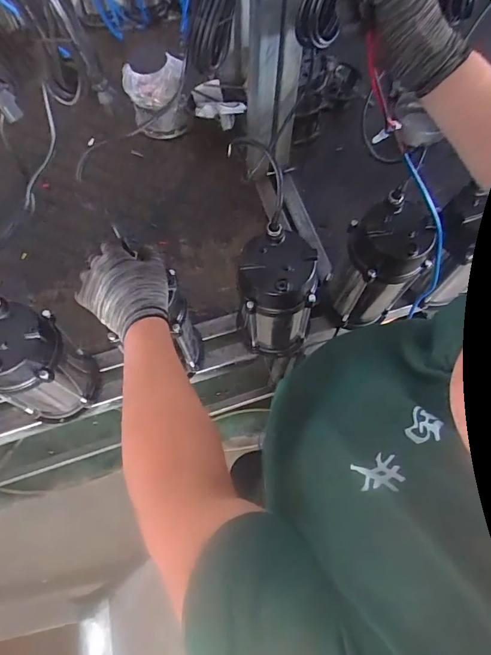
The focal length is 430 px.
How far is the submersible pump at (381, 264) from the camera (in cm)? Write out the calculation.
Opposite edges: (424, 206), (335, 313)
Real span ≈ 24.2 cm
Apparent span = √((424 − 335)² + (313 − 206)²) = 139 px
Depth = focal length × real span / apparent span = 430 × 24.2 / 139 = 74.9 cm
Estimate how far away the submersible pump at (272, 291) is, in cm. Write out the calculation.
Opposite edges: (280, 228), (278, 355)
Real span ≈ 21.9 cm
Apparent span = √((280 − 278)² + (355 − 228)²) = 127 px
Depth = focal length × real span / apparent span = 430 × 21.9 / 127 = 74.1 cm
